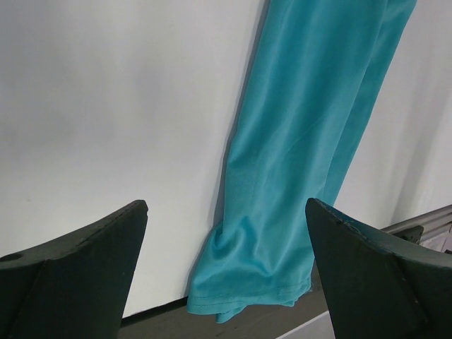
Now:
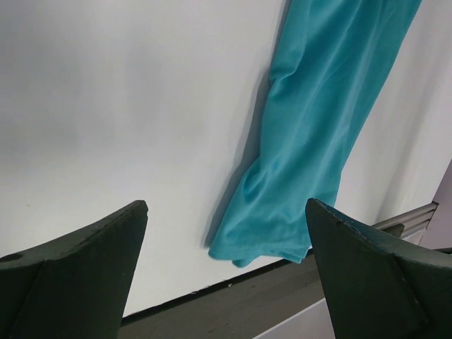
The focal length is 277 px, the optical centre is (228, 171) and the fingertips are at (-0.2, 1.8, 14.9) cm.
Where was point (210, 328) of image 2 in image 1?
[217, 332]
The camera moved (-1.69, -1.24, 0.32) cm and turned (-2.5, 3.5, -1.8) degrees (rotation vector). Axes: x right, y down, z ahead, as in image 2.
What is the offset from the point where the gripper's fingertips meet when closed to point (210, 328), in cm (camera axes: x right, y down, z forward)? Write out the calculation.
Same point in image 1: (217, 332)
Lens distortion: small
With the camera's turn undone = (217, 332) rotated by (2.5, -3.5, 1.8) degrees = (196, 316)
Shift in x = 196 - 210 = -14 px
Pixels from centre = 196 - 228 = -32 px
Depth = (focal length * move right - pixels from centre * move ahead) / shift = (277 * (-1.69) - (-32) * 0.32) / (-14) = (-468.13 - (-10.24)) / (-14) = -457.89 / (-14) = 32.7 cm
Right of the camera = (x - centre x) * depth / focal length = (210 - 228) * 32.7 / 277 = -2.1 cm
Down from the camera = (y - centre y) * depth / focal length = (328 - 171) * 32.7 / 277 = 18.5 cm
Offset = (right, down, depth) - fingertips = (-2.1, 18.5, 32.7) - (-0.2, 1.8, 14.9) = (-1.9, 16.7, 17.8) cm
Would closing now pinch that exact spot? no
